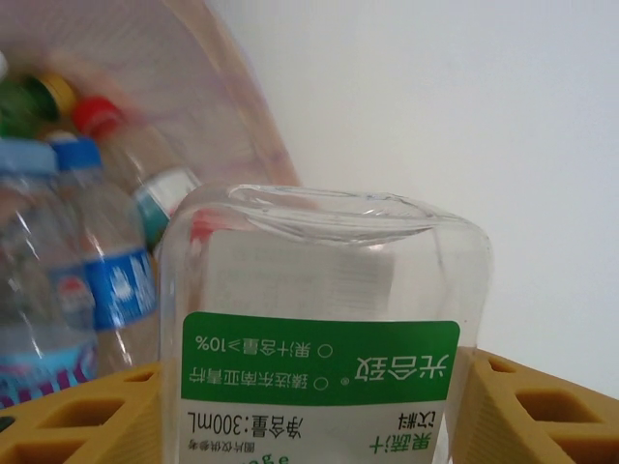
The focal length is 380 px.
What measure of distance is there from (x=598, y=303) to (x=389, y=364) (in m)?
0.544

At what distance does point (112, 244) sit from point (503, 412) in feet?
0.720

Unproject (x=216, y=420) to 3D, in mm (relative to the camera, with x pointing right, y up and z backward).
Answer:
(-17, -35, -70)

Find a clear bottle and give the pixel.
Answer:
(319, 320)

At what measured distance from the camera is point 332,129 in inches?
20.85

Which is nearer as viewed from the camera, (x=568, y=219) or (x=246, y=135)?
(x=246, y=135)

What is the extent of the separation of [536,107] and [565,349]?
33.8 cm

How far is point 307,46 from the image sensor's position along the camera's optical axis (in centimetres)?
49.6

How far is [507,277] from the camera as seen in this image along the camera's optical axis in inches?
20.24

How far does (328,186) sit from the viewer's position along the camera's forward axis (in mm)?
571

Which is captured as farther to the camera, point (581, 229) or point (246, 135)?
point (581, 229)

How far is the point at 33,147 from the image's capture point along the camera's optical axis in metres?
0.190

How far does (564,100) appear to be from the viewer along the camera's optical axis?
40.1 centimetres

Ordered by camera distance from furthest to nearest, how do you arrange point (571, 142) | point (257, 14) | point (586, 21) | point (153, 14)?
point (257, 14) → point (571, 142) → point (586, 21) → point (153, 14)

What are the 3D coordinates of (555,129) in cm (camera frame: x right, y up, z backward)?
(27.6, 11.4, -41.5)

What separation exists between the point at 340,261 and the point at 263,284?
0.051ft

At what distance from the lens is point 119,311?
0.220 metres

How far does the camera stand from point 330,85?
19.86 inches
